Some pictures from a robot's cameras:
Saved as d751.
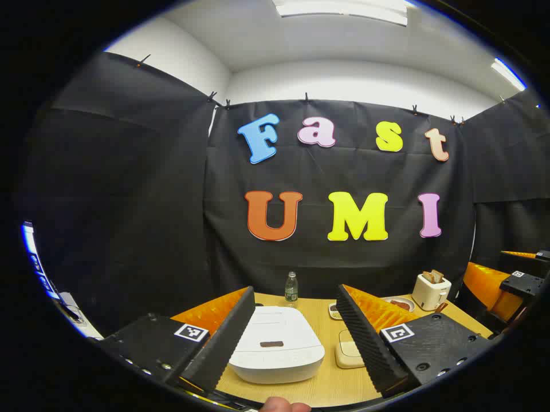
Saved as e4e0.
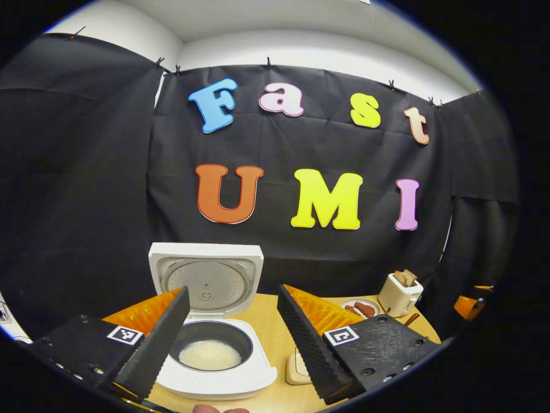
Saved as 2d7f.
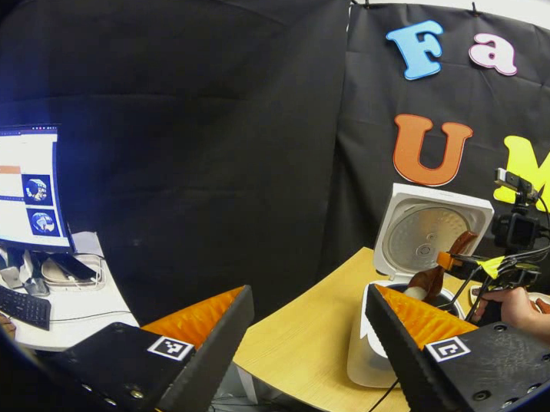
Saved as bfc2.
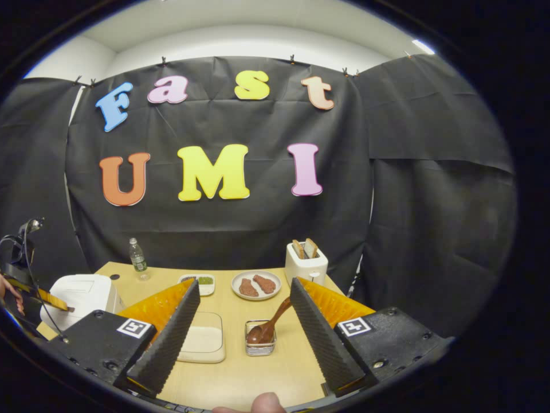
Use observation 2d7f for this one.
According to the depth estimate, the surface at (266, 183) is 0.810 m from the camera.
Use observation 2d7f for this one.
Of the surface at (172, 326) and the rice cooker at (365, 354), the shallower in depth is the surface at (172, 326).
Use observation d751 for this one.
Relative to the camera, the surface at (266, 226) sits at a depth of 0.958 m.
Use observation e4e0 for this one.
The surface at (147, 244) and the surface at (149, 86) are 0.943 m apart.
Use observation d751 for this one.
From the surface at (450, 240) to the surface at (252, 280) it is 1.155 m.
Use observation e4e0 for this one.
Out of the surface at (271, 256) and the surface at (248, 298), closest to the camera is the surface at (248, 298).
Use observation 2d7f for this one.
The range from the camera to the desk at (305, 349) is 0.406 m.
